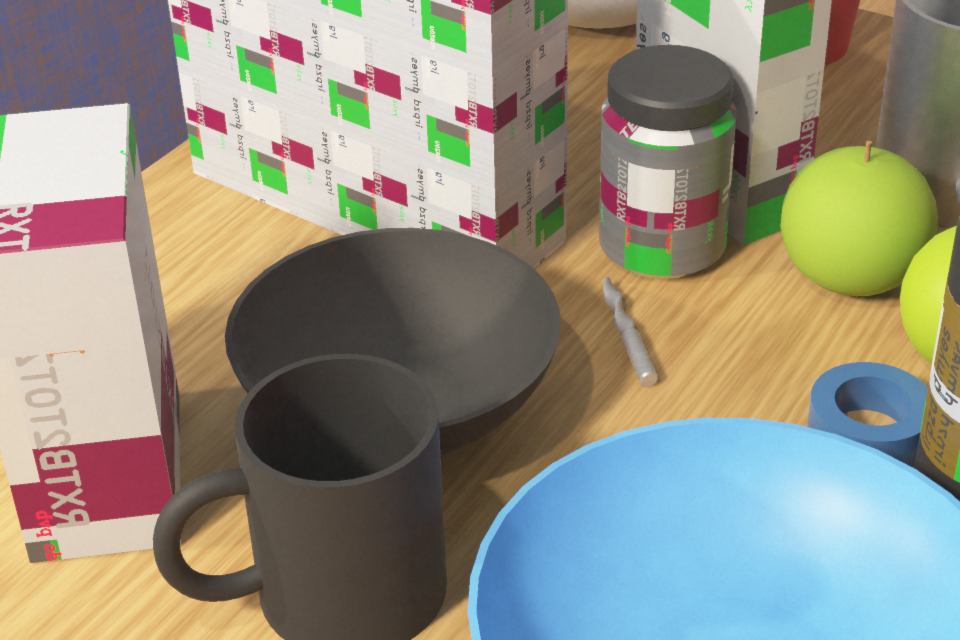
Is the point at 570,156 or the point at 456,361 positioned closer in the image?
the point at 456,361

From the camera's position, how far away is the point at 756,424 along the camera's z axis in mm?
677

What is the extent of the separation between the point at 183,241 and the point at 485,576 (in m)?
0.318

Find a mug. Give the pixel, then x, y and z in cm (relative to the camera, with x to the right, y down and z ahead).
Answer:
(329,530), at (-5.3, 7.4, 60.5)

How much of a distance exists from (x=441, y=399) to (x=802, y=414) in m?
0.158

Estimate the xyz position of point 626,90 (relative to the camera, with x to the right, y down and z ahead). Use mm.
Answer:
(66, -104, 779)

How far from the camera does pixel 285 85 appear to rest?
0.832m

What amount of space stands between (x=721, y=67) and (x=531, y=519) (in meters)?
0.256

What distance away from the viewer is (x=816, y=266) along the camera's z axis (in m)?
0.792

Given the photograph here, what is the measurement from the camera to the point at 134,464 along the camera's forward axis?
2.183 feet

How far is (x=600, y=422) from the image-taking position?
74.9 cm

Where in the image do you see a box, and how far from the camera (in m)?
(82, 337), 0.625 m

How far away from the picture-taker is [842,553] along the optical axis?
26.11 inches

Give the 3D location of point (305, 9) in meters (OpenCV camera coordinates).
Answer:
(-0.081, -0.144, 0.796)

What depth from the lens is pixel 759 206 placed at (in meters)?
0.841

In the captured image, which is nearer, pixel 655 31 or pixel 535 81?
pixel 535 81

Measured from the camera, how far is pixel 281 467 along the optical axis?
2.184ft

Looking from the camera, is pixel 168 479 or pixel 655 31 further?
pixel 655 31

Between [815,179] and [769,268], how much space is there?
63 millimetres
